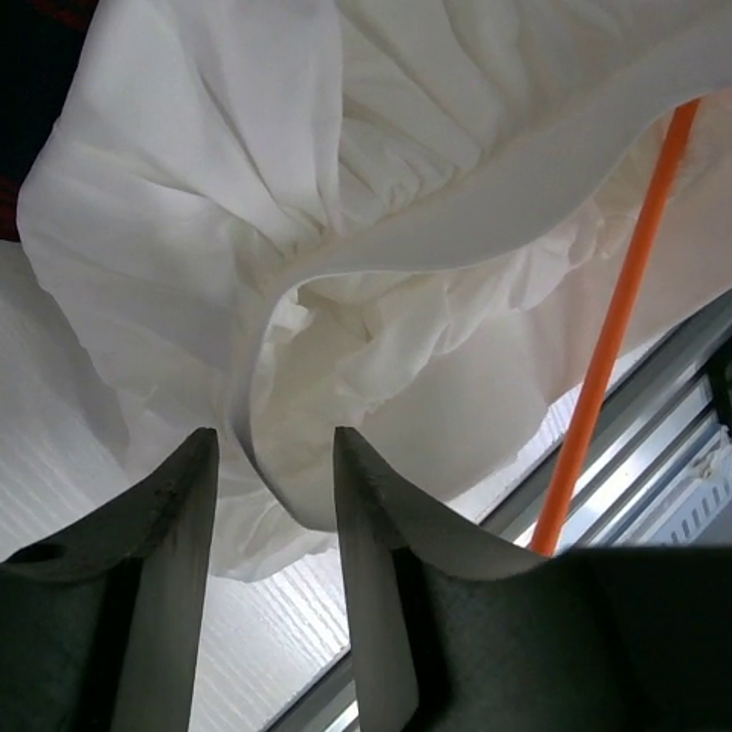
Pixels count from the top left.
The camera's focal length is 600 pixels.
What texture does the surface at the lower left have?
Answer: It has fine parallel ridges or lines.
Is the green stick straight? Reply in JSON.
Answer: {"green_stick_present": false, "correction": "the stick is orange", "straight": true}
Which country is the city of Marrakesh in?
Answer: Marrakesh is in Morocco.
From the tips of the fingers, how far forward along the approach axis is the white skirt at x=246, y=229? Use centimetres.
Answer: 3.1
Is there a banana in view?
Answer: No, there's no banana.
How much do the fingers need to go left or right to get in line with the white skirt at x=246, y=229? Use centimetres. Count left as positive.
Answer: +0.6
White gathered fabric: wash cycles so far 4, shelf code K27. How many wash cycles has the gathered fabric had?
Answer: 4 wash cycles
